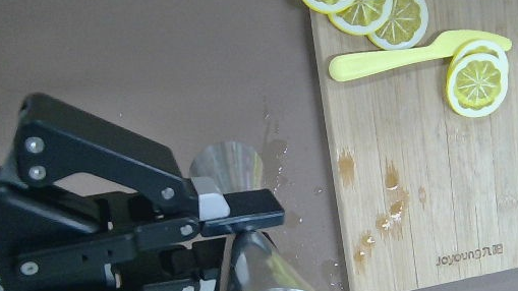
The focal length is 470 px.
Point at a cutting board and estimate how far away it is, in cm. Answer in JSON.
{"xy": [449, 197], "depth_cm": 45.0}
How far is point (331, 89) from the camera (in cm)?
42.0
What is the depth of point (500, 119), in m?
0.445
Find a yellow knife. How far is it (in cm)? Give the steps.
Pixel: (356, 65)
Opposite edges: (328, 69), (501, 36)
Apparent span = √((501 - 328)² + (69 - 36)²) = 176 px
Real span ≈ 16.5 cm
Distance = focal length × real span / apparent span = 470 × 16.5 / 176 = 44.1 cm
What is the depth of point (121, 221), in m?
0.188
